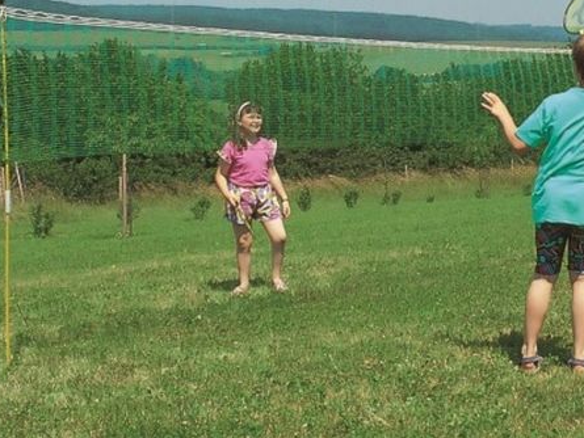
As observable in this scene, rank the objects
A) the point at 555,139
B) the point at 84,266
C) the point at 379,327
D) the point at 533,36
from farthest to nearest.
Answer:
the point at 533,36
the point at 84,266
the point at 379,327
the point at 555,139

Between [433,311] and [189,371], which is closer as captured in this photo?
[189,371]

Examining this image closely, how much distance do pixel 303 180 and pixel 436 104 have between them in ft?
37.9

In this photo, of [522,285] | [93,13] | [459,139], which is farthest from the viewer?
[93,13]

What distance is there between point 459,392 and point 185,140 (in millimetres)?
13255

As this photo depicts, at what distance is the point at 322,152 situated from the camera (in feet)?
121

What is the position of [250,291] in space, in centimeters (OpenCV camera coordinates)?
(-40, 69, 1169)

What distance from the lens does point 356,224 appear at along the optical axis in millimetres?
22254

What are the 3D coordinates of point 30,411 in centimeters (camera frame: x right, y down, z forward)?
(-152, 112, 725)

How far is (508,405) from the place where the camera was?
660cm

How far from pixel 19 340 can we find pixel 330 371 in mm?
3343

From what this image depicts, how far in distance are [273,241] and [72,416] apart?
15.8 ft

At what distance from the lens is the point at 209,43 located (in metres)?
20.9

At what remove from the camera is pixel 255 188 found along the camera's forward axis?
37.7 ft

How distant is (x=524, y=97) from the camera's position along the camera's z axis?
24.1m

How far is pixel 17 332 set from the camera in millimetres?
10414

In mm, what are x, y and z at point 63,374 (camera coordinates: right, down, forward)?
(-1531, 1043, 8347)

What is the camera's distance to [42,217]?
24.1m

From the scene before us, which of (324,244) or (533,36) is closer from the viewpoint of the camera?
(324,244)

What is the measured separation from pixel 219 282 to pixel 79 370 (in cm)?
436

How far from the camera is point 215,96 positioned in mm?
20872

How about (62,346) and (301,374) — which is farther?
(62,346)

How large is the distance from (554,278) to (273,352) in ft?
6.99
